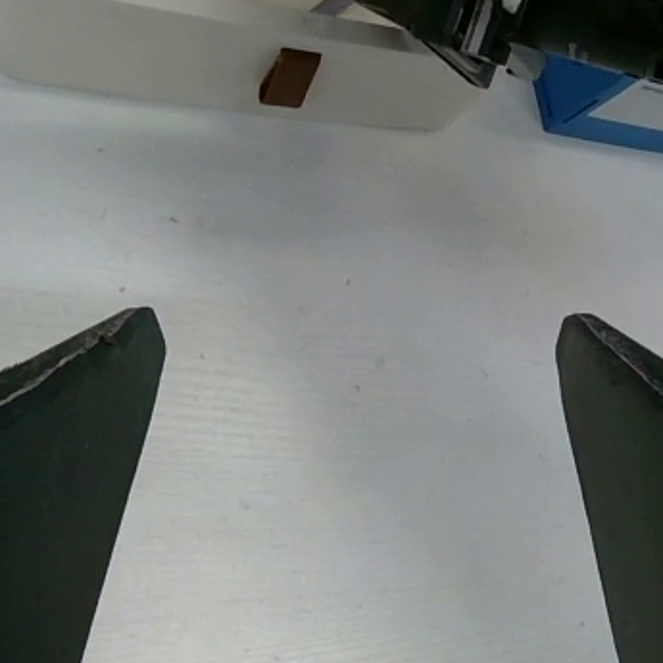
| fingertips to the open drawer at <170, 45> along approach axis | 199 millimetres |
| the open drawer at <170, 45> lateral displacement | 91 millimetres left |
